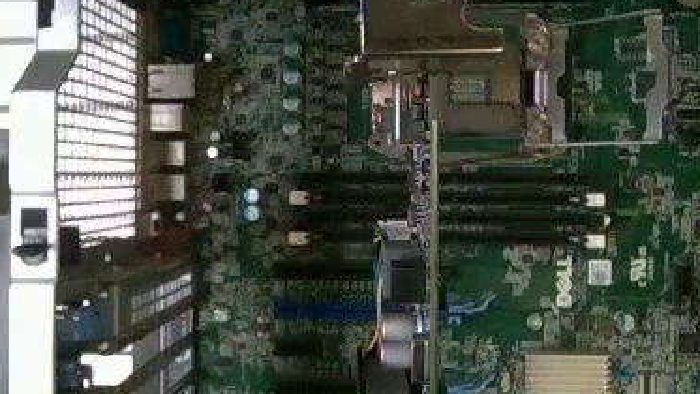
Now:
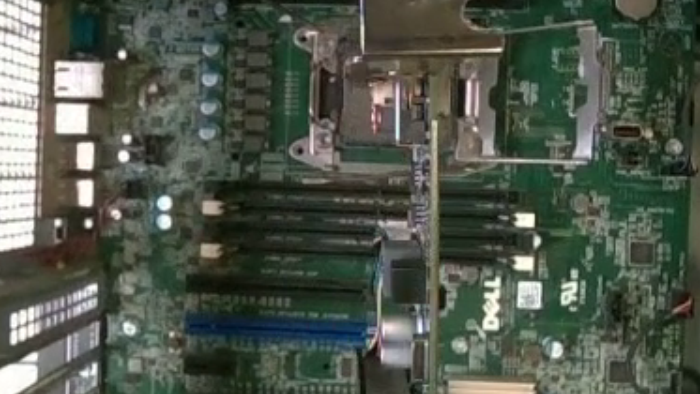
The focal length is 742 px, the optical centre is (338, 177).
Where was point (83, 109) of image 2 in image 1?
[176, 109]
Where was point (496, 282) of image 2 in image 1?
[568, 261]
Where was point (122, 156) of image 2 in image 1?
[211, 152]
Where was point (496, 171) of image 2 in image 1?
[564, 156]
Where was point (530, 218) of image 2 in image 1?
[600, 198]
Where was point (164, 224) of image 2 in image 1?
[251, 215]
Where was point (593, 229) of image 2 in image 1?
[659, 208]
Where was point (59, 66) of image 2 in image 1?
[152, 69]
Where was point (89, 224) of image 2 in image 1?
[180, 217]
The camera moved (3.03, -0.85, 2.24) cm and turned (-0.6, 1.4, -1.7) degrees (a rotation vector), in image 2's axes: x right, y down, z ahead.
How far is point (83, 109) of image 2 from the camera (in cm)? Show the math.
Same point in image 1: (176, 109)
Lens distortion: small
With the camera's turn undone = (176, 109) rotated by (0.6, -1.4, 1.7) degrees = (159, 96)
Parallax in x = 159 - 83 = 76 px
Pixels from centre = 159 - 338 = -179 px
Depth = (focal length * move right - pixels from centre * move ahead) / parallax = (742 * 3.03 - (-179) * 2.24) / 76 = (2248.26 - (-400.96)) / 76 = 2649.22 / 76 = 34.9 cm
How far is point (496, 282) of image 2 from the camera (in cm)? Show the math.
Same point in image 1: (568, 261)
Lens distortion: small
With the camera's turn undone = (568, 261) rotated by (0.6, -1.4, 1.7) degrees = (546, 259)
Parallax in x = 546 - 496 = 50 px
Pixels from centre = 546 - 338 = 208 px
Depth = (focal length * move right - pixels from centre * move ahead) / parallax = (742 * 3.03 - 208 * 2.24) / 50 = (2248.26 - 465.92) / 50 = 1782.34 / 50 = 35.6 cm
